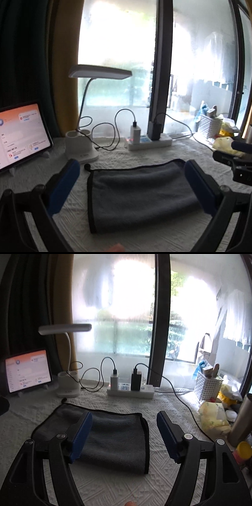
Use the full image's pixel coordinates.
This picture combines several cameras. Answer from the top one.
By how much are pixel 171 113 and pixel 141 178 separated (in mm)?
518

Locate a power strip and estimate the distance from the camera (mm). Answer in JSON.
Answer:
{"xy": [149, 141], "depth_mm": 499}

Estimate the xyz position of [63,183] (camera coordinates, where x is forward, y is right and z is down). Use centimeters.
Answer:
(8.0, -4.5, 4.1)

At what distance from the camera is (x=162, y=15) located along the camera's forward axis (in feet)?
1.583

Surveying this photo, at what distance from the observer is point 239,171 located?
0.108 metres

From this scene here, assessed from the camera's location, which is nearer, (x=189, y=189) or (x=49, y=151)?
(x=189, y=189)

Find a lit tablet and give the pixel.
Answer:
[14, 136]

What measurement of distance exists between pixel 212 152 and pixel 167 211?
1.235ft

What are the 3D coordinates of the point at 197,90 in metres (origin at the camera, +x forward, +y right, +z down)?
(0.734, 0.462, -0.232)

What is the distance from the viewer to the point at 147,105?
2.276 ft

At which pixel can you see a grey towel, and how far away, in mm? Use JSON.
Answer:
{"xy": [143, 193], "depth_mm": 274}

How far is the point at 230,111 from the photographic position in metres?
0.917

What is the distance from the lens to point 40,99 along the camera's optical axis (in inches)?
15.41

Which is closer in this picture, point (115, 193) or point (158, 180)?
point (115, 193)

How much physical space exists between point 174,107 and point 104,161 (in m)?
0.531

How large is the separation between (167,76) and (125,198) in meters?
0.582

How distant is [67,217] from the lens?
7.76 inches

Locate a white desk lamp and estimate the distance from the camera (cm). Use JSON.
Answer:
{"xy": [82, 144], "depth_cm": 40.9}

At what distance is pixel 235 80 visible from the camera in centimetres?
80.1

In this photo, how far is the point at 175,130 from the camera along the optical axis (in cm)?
79.0

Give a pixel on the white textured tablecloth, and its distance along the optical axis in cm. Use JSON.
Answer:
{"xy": [153, 150], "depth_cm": 47.7}

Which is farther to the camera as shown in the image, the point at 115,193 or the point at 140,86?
the point at 140,86
